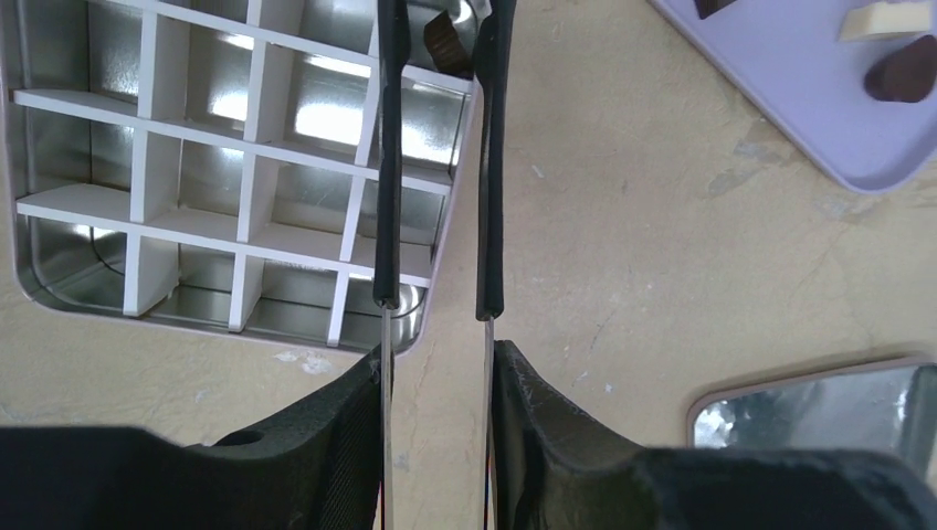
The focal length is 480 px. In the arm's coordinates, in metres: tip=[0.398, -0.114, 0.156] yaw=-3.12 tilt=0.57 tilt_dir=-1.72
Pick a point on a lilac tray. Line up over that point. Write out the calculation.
Lilac tray: at (766, 39)
Where the gripper would land: (439, 276)
Gap right in the image ≈ 0.182 m
Gap up in the image ≈ 0.118 m
Image right, in the arm's axes = (cos(yaw), sin(yaw)) = (cos(-3.12), sin(-3.12)) = (-1.000, -0.022)
Image up, in the arm's axes = (-sin(yaw), cos(yaw)) = (0.022, -1.000)
Move = gap right * image right + gap up * image up = 0.182 * (-1.000, -0.022) + 0.118 * (0.022, -1.000) = (-0.179, -0.122) m
Target = tip + move = (0.398, -0.114) + (-0.179, -0.122) = (0.219, -0.236) m
Length of the move = sqrt((-0.179)^2 + (-0.122)^2) = 0.217 m
Already lined up (within 0.02 m)? 0.217 >= 0.02, so no
